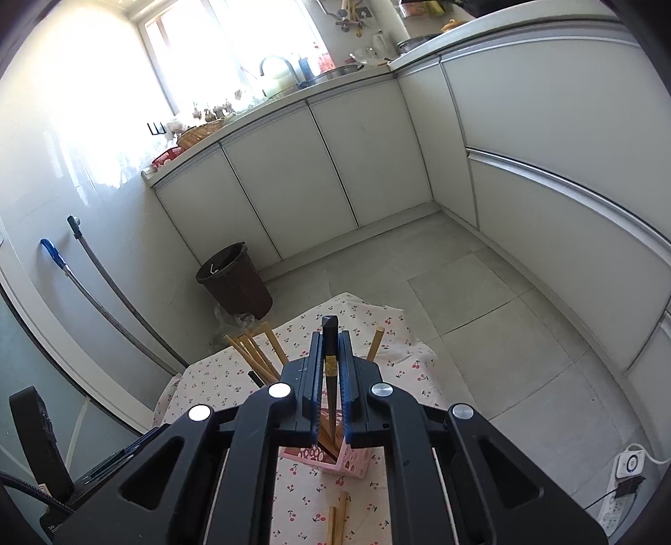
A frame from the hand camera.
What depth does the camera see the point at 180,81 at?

1153 mm

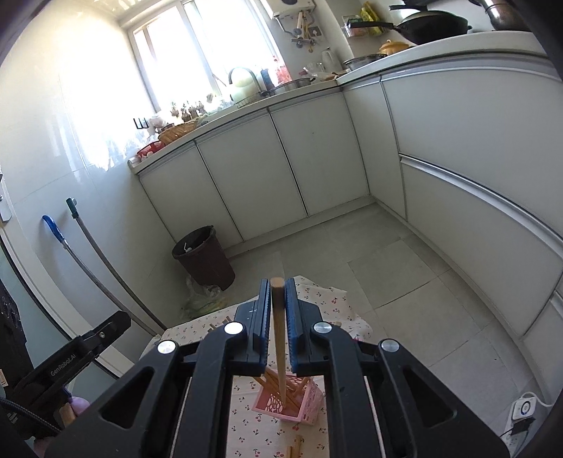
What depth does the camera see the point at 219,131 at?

968 mm

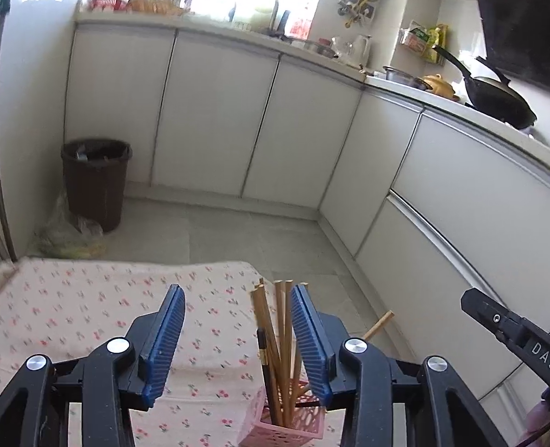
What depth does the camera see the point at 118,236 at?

911 mm

